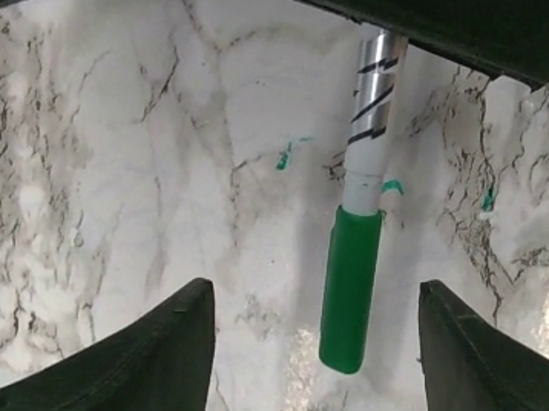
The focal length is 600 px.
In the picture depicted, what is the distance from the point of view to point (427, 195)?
7.76 inches

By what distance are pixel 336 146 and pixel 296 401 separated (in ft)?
0.299

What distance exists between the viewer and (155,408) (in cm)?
10.1

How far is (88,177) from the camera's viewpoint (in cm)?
22.7

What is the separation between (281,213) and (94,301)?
0.079 m

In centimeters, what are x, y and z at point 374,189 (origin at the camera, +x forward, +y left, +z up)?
(13.3, -2.2, 0.4)

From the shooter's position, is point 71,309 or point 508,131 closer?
point 508,131

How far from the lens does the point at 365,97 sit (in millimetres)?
126

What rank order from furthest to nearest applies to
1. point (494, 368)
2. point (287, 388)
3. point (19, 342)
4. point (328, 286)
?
point (19, 342) → point (287, 388) → point (328, 286) → point (494, 368)

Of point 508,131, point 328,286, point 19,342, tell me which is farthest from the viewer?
point 19,342

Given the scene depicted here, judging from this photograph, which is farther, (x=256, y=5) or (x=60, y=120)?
(x=60, y=120)

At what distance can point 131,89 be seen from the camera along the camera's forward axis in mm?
221

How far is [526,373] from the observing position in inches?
3.29

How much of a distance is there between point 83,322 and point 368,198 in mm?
142

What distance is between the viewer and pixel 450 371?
0.107 metres

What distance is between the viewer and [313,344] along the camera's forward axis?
21.0cm

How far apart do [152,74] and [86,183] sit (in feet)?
0.153

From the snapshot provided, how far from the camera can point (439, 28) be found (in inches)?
4.49

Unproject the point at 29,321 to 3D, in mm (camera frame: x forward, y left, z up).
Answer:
(237, 92, -44)

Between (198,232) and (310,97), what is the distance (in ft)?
0.203

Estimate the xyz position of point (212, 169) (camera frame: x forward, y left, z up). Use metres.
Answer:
(0.215, 0.021, 0.013)

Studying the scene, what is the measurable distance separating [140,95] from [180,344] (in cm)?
12.8

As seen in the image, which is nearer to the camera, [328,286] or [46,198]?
[328,286]
